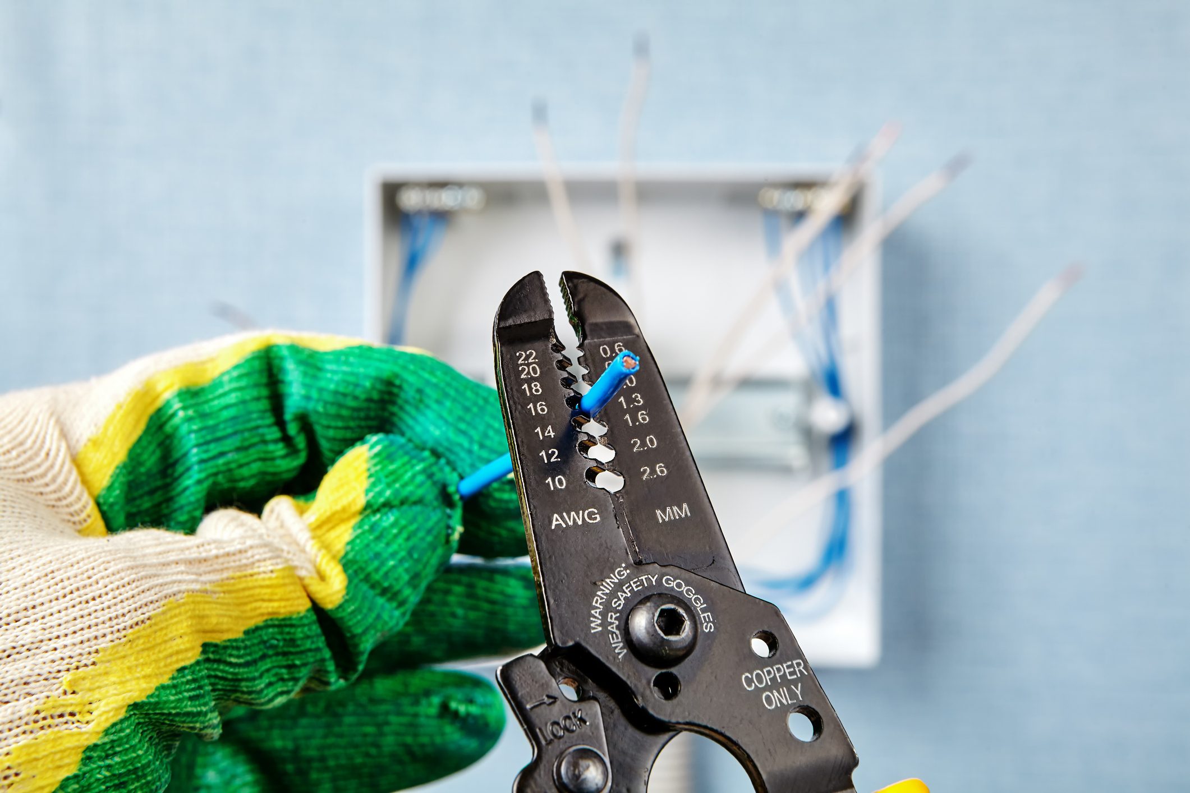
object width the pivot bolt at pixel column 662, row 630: 1 cm
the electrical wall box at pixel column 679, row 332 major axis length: 24 cm
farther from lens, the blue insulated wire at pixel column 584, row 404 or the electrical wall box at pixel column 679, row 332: The electrical wall box
